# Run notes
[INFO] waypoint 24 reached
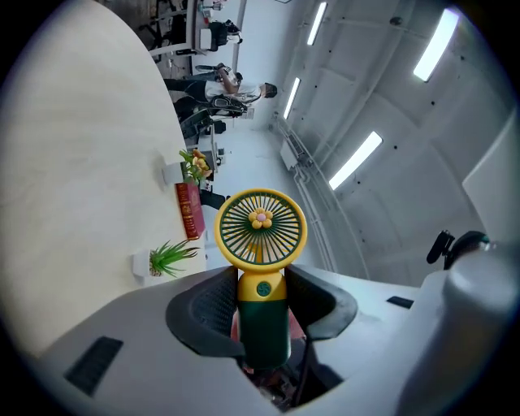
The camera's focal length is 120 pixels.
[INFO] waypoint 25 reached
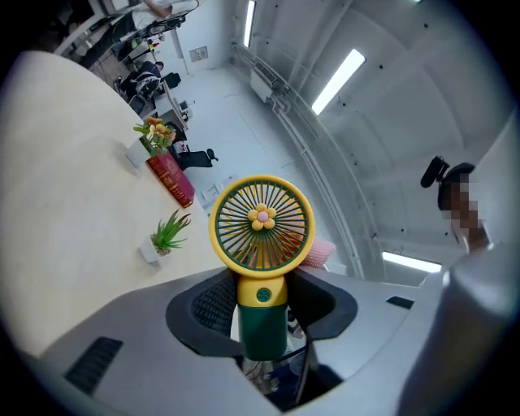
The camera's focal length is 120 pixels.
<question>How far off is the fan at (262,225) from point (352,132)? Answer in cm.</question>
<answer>Around 324 centimetres</answer>
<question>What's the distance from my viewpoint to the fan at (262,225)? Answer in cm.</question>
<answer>Around 9 centimetres</answer>
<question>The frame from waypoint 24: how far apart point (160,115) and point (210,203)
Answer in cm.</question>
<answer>Around 202 centimetres</answer>
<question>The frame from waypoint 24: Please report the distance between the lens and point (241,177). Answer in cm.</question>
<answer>Around 336 centimetres</answer>
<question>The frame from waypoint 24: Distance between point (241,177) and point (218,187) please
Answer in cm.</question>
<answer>Around 69 centimetres</answer>
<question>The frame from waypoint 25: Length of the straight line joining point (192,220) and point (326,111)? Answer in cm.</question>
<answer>Around 335 centimetres</answer>
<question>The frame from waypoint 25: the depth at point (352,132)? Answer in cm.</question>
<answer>Around 205 centimetres</answer>
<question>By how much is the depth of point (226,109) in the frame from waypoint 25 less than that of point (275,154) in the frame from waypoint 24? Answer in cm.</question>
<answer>138 centimetres</answer>
